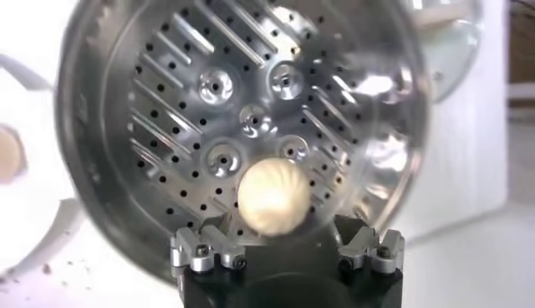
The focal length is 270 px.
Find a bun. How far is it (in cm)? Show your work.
Location: (270, 197)
Edge pixels: (274, 157), (274, 235)
Size in the image = 235 - 157 = 78 px
True size: about 7.9 cm
Distance from the camera = focal length * true size / size in the image = 270 * 7.9 / 78 = 27.3 cm
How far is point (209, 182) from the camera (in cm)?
28.8
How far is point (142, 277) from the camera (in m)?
0.430
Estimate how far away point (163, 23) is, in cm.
25.5
